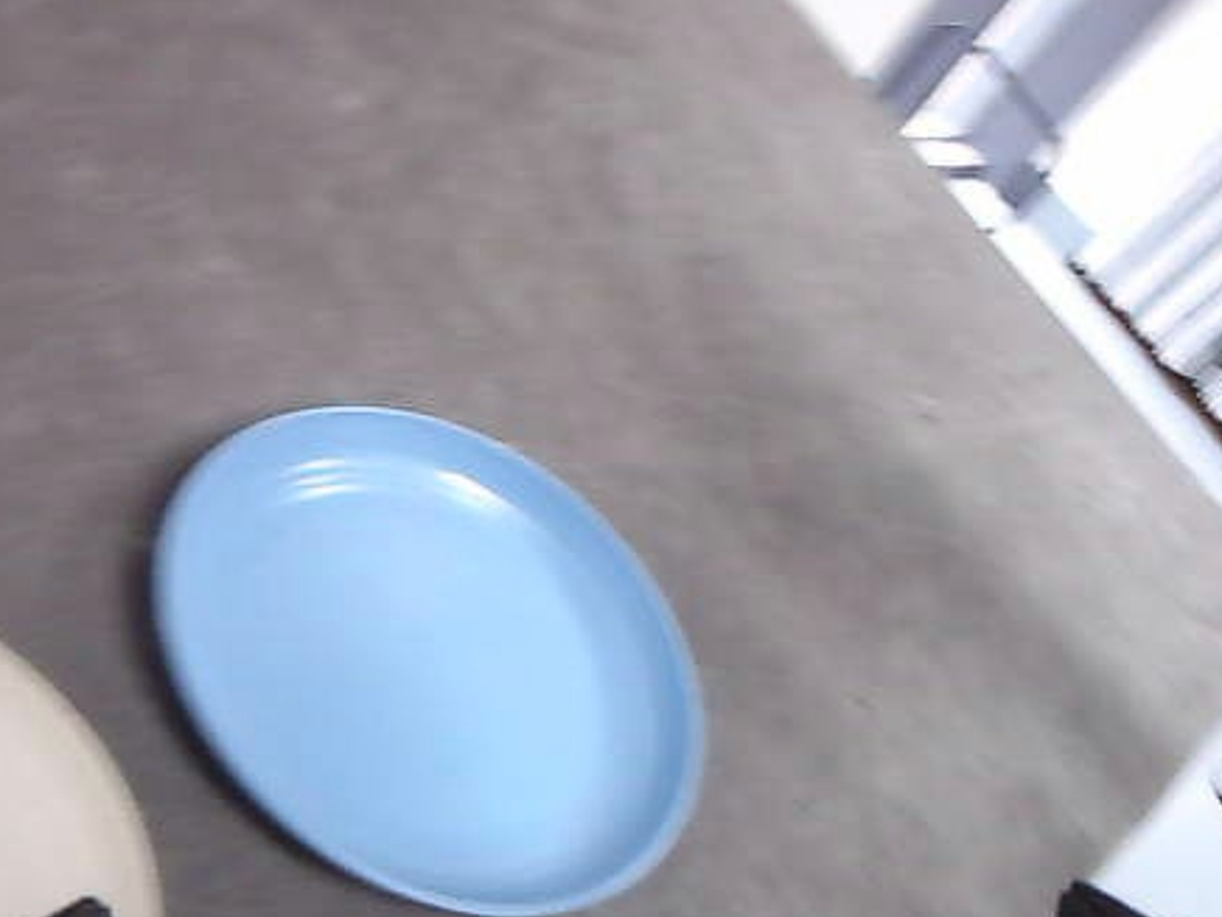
1. Find the true width of the blue plate. I need it in inches.
7.9 inches.
